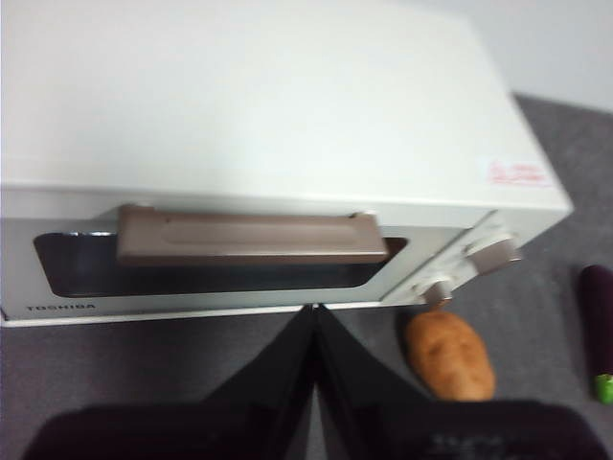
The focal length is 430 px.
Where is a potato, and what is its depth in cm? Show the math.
Position in the image: (447, 354)
Edge pixels: (414, 370), (484, 346)
Apparent span = √((484 - 414)² + (370 - 346)²) = 74 px
Actual span ≈ 6.6 cm
Distance = focal length · actual span / apparent span = 430 · 6.6 / 74 = 38.4 cm
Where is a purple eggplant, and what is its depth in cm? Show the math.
Position in the image: (595, 278)
Edge pixels: (595, 265), (595, 394)
Apparent span = 394 - 265 = 129 px
Actual span ≈ 15.9 cm
Distance = focal length · actual span / apparent span = 430 · 15.9 / 129 = 53.0 cm
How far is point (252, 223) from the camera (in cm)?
22.0
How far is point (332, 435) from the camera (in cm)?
9.8
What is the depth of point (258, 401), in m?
0.079
